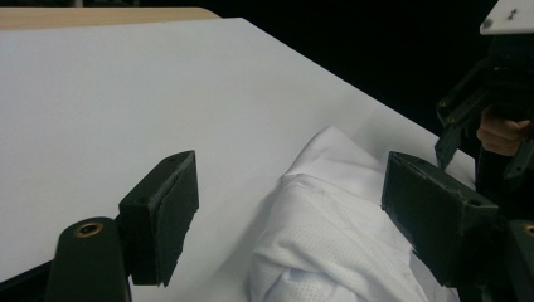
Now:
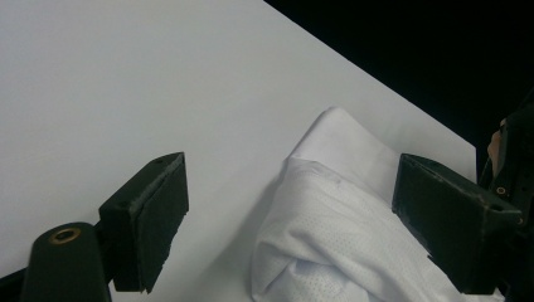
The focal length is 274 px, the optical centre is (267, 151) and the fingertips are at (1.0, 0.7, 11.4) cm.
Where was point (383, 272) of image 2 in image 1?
[369, 274]
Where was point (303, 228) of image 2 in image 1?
[289, 238]
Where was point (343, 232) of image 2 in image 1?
[327, 239]
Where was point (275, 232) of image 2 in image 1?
[265, 243]
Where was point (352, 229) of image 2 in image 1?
[336, 236]
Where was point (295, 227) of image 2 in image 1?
[282, 238]
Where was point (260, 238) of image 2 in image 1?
[253, 249]
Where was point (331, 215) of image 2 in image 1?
[317, 225]
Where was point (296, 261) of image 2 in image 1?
[289, 269]
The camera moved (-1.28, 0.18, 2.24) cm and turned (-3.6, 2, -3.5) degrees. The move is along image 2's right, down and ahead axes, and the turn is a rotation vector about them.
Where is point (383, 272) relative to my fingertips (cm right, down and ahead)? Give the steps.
Match in image 1: (369, 274)
Lens distortion: small
Corrected for the turn = (369, 274) rotated by (3.6, -2, 3.5) degrees = (349, 258)
Disparity in x = 349 - 383 = -34 px
Pixels from centre = 349 - 267 = 82 px
Depth = (focal length × move right - pixels from centre × move ahead) / disparity = (274 × (-1.28) - 82 × 2.24) / (-34) = (-350.72 - 183.68) / (-34) = -534.4 / (-34) = 15.7 cm
Right of the camera = (x - centre x) × depth / focal length = (383 - 267) × 15.7 / 274 = 6.6 cm
Down from the camera = (y - centre y) × depth / focal length = (272 - 151) × 15.7 / 274 = 6.9 cm
From the fingertips = (right, down, depth) - fingertips = (6.6, 6.9, 15.7) - (1.0, 0.7, 11.4) = (5.6, 6.2, 4.3) cm
Between the fingers? no
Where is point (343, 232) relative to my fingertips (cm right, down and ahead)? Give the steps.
Match in image 1: (327, 239)
Lens distortion: small
Corrected for the turn = (327, 239) rotated by (3.6, -2, 3.5) degrees = (311, 223)
Disparity in x = 311 - 343 = -32 px
Pixels from centre = 311 - 267 = 44 px
Depth = (focal length × move right - pixels from centre × move ahead) / disparity = (274 × (-1.28) - 44 × 2.24) / (-32) = (-350.72 - 98.56) / (-32) = -449.28 / (-32) = 14.0 cm
Right of the camera = (x - centre x) × depth / focal length = (343 - 267) × 14.0 / 274 = 3.9 cm
Down from the camera = (y - centre y) × depth / focal length = (232 - 151) × 14.0 / 274 = 4.1 cm
From the fingertips = (right, down, depth) - fingertips = (3.9, 4.1, 14.0) - (1.0, 0.7, 11.4) = (2.9, 3.4, 2.6) cm
Between the fingers? no
